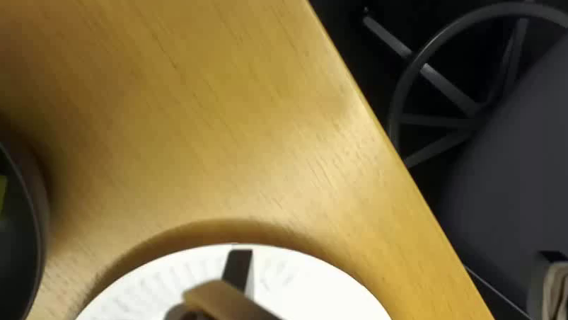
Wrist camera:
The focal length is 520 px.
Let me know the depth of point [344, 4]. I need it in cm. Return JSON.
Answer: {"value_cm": 109.0}
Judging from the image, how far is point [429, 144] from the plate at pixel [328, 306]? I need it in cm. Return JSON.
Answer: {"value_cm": 91.6}
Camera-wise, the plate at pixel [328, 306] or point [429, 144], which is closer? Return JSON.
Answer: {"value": "plate at pixel [328, 306]"}
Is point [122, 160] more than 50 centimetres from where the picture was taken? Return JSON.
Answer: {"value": false}
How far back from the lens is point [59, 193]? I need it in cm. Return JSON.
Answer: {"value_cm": 30.0}
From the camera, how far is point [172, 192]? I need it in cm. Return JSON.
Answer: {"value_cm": 30.6}
